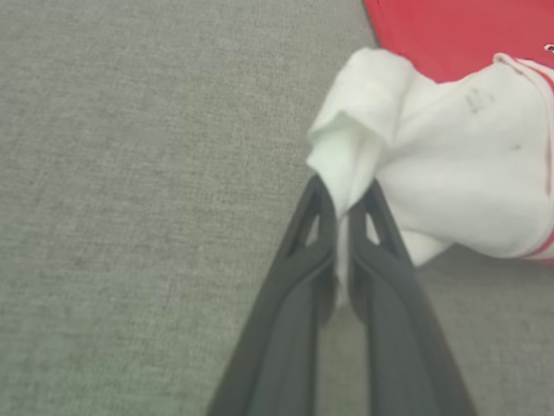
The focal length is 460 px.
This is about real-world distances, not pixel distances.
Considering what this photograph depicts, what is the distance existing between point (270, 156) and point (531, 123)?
103mm

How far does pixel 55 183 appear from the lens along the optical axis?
6.79 inches

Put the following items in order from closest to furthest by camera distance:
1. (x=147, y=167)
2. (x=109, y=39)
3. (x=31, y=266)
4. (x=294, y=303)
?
1. (x=294, y=303)
2. (x=31, y=266)
3. (x=147, y=167)
4. (x=109, y=39)

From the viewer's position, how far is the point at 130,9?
245 mm

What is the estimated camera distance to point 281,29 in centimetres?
25.3

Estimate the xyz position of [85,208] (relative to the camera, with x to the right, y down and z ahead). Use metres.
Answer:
(-0.064, -0.001, 0.168)

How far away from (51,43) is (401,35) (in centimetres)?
18.7

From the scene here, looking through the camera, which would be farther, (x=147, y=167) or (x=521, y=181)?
(x=147, y=167)

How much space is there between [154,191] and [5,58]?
0.327ft

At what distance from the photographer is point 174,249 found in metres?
0.162

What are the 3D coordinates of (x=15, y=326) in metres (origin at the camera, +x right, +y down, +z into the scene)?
(-0.073, 0.033, 0.145)

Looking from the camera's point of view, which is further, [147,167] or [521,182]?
[147,167]

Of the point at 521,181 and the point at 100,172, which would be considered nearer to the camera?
the point at 521,181

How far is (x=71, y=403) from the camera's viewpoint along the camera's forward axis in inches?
5.34

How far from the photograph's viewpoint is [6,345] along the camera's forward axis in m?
0.142

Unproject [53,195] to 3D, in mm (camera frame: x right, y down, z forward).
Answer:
(-76, -5, 169)

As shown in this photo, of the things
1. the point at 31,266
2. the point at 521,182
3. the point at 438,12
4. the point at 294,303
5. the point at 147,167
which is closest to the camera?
the point at 294,303

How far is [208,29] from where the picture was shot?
0.793ft

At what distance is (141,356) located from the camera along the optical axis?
0.143 meters

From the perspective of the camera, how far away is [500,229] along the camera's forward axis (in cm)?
12.6

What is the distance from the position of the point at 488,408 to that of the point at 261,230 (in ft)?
0.315

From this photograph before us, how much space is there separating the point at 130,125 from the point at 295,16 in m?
0.132

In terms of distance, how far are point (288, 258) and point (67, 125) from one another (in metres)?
0.141
